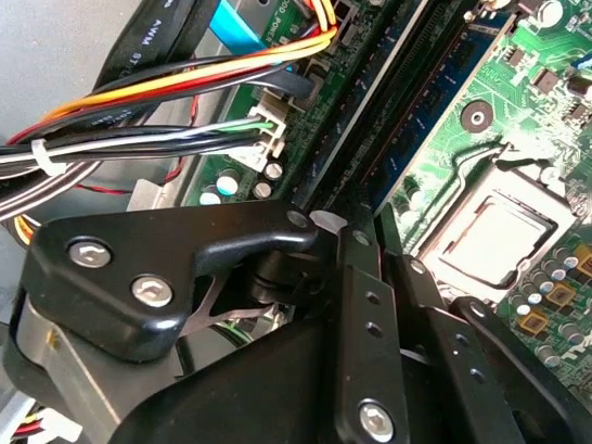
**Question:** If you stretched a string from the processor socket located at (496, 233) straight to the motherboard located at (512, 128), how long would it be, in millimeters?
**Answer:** It's about 42mm.

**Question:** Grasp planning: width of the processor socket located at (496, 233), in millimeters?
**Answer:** About 55mm across.

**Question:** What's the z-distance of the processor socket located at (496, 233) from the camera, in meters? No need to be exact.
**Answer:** Its depth is about 0.18m.

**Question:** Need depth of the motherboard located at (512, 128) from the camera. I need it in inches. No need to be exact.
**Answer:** It's 6in away.

